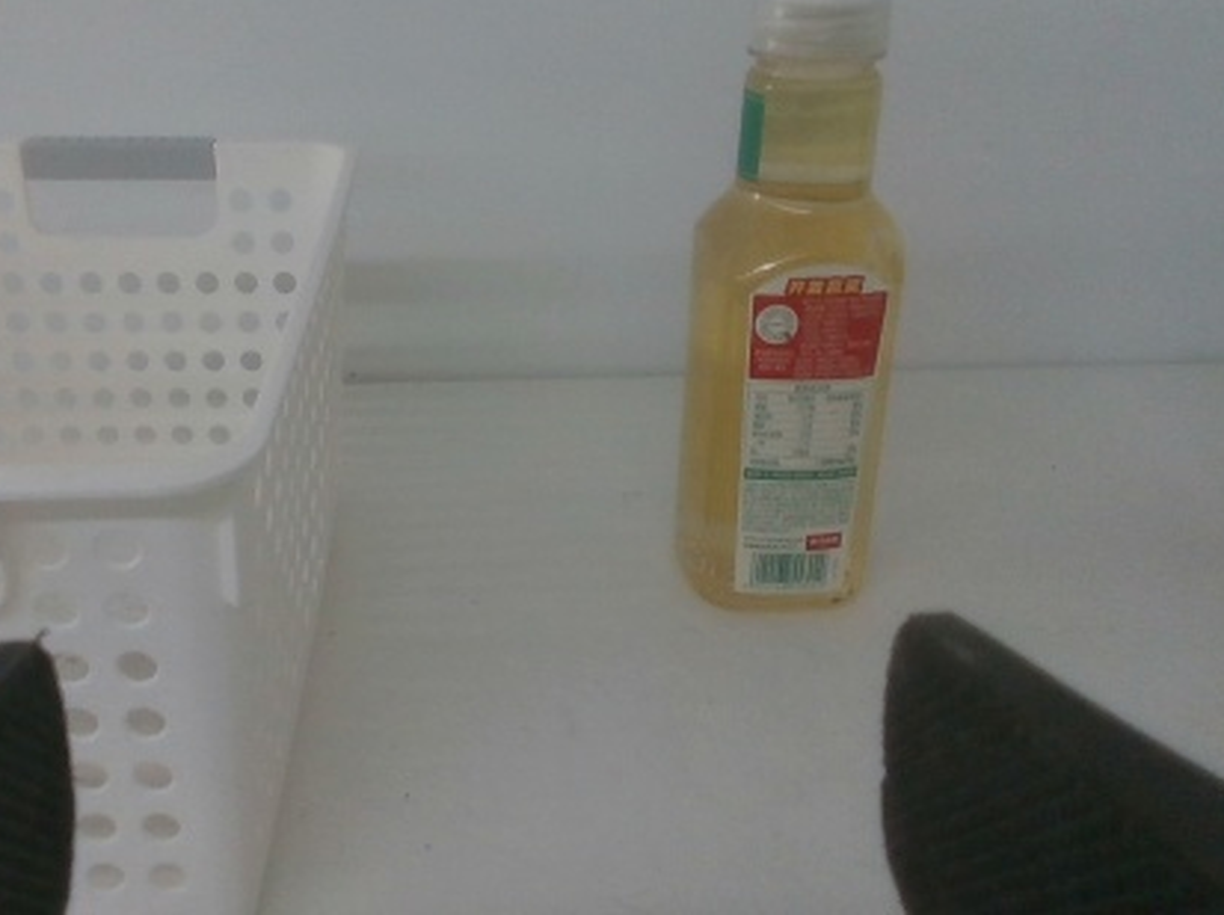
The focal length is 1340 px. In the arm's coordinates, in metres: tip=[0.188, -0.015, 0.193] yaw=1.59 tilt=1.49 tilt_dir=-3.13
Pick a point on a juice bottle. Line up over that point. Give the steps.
Juice bottle: at (786, 321)
Spot straight below the gripper: below the image
Offset right in the image ≈ 0.106 m
Offset up in the image ≈ 0.283 m
Image right, in the arm's axes = (cos(yaw), sin(yaw)) = (cos(1.59), sin(1.59)) = (-0.019, 1.000)
Image up, in the arm's axes = (-sin(yaw), cos(yaw)) = (-1.000, -0.019)
Move = offset right · image right + offset up · image up = 0.106 · (-0.019, 1.000) + 0.283 · (-1.000, -0.019) = (-0.285, 0.101) m
Target = tip + move = (0.188, -0.015) + (-0.285, 0.101) = (-0.097, 0.086) m
Length of the move = √((-0.285)² + 0.101²) = 0.302 m
Lined up to begin with (within 0.02 m)? 0.302 ≥ 0.02, so no
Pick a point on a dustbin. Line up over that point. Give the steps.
Dustbin: at (140, 321)
Spot straight below the gripper: below the image
Offset right in the image ≈ -0.113 m
Offset up in the image ≈ 0.387 m
Image right, in the arm's axes = (cos(yaw), sin(yaw)) = (cos(1.59), sin(1.59)) = (-0.019, 1.000)
Image up, in the arm's axes = (-sin(yaw), cos(yaw)) = (-1.000, -0.019)
Move = offset right · image right + offset up · image up = -0.113 · (-0.019, 1.000) + 0.387 · (-1.000, -0.019) = (-0.385, -0.120) m
Target = tip + move = (0.188, -0.015) + (-0.385, -0.120) = (-0.197, -0.135) m
Length of the move = √((-0.385)² + (-0.120)²) = 0.403 m
Lined up to begin with (within 0.02 m)? 0.403 ≥ 0.02, so no
